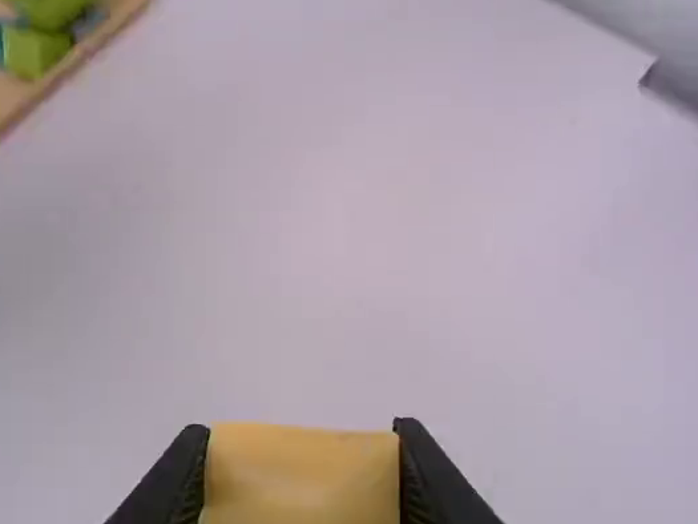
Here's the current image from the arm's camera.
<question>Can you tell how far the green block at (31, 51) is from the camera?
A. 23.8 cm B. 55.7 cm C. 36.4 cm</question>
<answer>C. 36.4 cm</answer>
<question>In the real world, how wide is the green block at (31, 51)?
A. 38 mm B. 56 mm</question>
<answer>A. 38 mm</answer>
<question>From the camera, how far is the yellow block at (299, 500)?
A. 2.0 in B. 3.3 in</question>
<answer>B. 3.3 in</answer>
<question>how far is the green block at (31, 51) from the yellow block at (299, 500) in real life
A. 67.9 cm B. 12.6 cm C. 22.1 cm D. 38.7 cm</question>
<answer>D. 38.7 cm</answer>
